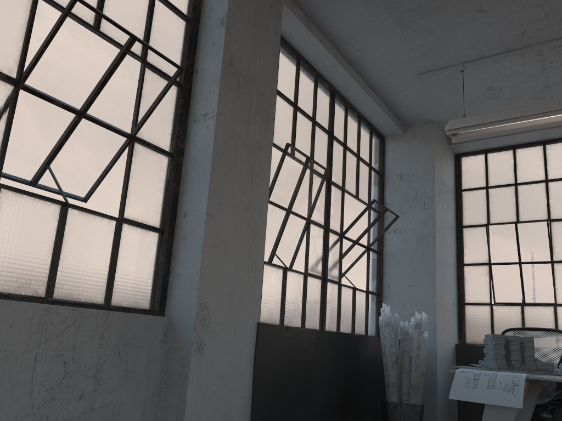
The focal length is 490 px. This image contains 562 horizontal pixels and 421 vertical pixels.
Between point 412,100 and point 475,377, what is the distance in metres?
2.91

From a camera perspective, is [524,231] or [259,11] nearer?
[259,11]

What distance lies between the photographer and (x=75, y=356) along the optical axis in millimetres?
2133

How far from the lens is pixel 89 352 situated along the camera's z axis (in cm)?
219

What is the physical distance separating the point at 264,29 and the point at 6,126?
1846mm

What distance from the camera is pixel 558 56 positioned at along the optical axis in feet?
13.3

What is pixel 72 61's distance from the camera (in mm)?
2156

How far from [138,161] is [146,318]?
32.6 inches

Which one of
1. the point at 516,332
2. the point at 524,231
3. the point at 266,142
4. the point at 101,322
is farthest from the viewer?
the point at 524,231

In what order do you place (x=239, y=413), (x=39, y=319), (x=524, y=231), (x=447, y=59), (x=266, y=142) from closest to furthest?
(x=39, y=319) < (x=239, y=413) < (x=266, y=142) < (x=447, y=59) < (x=524, y=231)

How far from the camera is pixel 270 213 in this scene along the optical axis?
3.66 m

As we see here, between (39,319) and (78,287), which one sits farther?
(78,287)

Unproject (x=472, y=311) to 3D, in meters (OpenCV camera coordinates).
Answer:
(2.14, 0.98, 5.45)

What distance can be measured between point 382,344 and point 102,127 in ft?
9.21

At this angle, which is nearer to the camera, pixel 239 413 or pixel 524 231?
pixel 239 413

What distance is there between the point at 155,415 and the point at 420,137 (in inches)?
161

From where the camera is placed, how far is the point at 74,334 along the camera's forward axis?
7.02ft

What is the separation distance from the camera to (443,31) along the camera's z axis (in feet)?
12.6

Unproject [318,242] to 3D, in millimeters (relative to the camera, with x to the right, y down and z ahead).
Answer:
(318, 159, 4173)

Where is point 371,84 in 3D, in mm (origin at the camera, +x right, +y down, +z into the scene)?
(868, -1347, 4678)

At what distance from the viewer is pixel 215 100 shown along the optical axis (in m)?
2.82

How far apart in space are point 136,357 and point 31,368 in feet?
1.75

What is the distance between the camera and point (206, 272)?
261 centimetres
